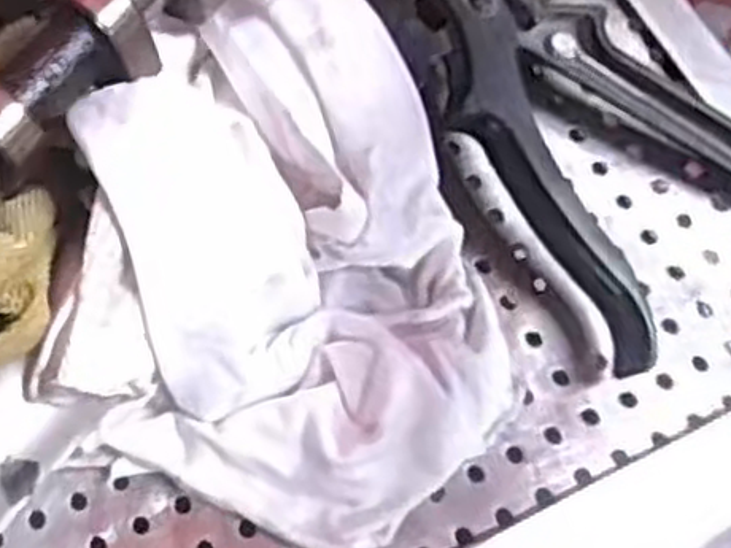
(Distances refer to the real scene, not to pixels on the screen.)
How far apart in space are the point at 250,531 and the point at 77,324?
11.3 cm

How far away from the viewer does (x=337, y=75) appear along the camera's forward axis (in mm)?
364

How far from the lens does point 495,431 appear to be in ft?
1.35

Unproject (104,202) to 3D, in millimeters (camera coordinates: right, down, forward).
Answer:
(-79, -21, 311)

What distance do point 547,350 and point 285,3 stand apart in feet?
0.54

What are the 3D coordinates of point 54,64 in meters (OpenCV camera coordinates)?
(-0.096, -0.065, 0.312)

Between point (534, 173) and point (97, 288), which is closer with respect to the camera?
point (97, 288)

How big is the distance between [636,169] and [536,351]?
9.3cm

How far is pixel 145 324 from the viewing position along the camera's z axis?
13.04 inches

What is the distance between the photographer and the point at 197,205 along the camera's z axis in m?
0.33

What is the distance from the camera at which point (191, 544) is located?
374 millimetres

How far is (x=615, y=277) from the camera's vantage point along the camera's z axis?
0.42m

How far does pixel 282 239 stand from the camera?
13.75 inches

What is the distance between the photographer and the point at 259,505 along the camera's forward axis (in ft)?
1.23

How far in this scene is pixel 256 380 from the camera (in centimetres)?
37.8

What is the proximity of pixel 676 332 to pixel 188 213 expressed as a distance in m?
0.21

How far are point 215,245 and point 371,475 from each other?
0.10 metres

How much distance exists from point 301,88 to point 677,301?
17.7cm

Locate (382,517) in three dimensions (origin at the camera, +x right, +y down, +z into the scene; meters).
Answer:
(0.001, 0.081, 0.385)
